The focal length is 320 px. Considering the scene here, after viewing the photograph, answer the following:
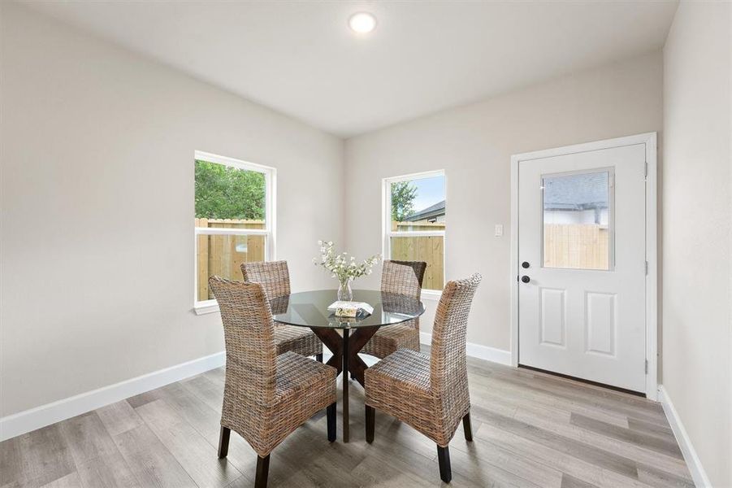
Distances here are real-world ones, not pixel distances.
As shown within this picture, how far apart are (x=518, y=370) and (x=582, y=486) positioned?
141cm

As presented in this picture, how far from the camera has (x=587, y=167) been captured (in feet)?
8.61

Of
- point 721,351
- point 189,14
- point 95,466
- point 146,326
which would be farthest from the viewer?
point 146,326

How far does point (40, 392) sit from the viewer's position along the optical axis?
2.03 metres

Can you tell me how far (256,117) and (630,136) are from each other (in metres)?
3.30

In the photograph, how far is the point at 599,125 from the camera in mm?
2580

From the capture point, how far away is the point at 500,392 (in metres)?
2.49

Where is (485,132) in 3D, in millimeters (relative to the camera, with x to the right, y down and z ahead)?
(1181, -1097, 3152)

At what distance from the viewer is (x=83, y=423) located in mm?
2072

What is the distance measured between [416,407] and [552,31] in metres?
2.53

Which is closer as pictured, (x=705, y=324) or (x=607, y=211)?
(x=705, y=324)

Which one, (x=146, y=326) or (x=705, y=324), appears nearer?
(x=705, y=324)

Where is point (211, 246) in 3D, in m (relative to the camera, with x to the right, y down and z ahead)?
(-1.46, 0.03, 3.02)

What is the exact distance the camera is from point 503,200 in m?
3.04

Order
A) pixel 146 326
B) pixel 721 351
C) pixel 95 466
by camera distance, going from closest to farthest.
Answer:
pixel 721 351 → pixel 95 466 → pixel 146 326

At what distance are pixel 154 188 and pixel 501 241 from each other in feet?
10.1

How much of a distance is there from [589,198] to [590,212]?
0.12 meters

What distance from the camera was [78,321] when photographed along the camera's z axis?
7.18 feet

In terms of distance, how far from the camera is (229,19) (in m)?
2.05

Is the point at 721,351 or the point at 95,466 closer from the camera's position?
the point at 721,351

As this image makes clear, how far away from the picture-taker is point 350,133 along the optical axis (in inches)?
164

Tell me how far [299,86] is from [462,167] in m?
1.78

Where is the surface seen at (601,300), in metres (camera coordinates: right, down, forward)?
(1.91, 0.46, 2.59)
